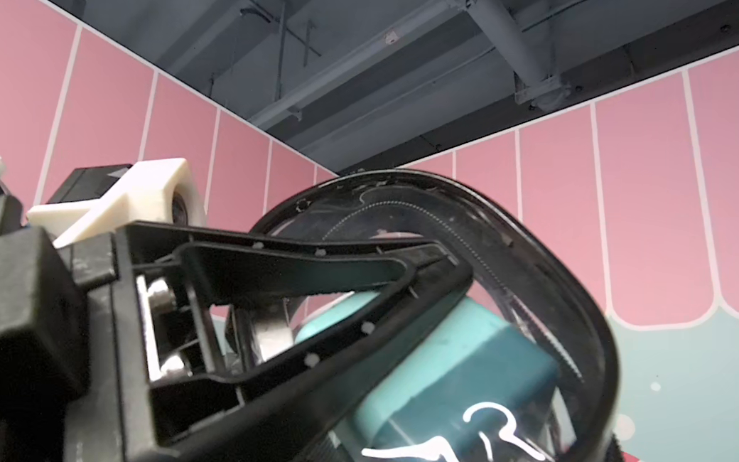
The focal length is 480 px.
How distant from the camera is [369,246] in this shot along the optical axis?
4.64 inches

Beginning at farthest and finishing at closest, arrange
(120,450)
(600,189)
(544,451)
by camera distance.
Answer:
(600,189) > (544,451) > (120,450)

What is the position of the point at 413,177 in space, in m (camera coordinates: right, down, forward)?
(0.012, -0.014, 0.143)

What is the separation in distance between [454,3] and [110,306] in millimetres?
2315

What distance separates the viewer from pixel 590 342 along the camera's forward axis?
9.9 cm

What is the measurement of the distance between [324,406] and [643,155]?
0.693 meters

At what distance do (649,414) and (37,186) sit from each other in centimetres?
73.1

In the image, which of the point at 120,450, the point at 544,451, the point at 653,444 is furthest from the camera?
the point at 653,444

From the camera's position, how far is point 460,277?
11.0cm

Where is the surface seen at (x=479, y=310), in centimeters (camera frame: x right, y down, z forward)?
(2.4, 1.7, 11.0)

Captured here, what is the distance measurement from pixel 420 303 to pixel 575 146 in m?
0.696

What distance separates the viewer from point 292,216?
0.142 metres

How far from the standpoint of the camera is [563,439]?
0.300 ft

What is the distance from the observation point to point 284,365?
8.3 centimetres

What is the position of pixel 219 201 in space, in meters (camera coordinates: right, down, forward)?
(-0.228, -0.039, 0.700)

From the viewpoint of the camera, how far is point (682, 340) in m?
0.569

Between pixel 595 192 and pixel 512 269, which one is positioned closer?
pixel 512 269

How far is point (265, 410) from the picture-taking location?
2.91 inches

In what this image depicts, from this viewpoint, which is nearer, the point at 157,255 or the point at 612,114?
the point at 157,255

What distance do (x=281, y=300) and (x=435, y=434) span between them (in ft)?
0.160

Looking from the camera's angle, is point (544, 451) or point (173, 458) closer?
point (173, 458)

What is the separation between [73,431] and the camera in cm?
6.6

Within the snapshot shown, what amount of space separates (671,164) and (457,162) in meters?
0.304
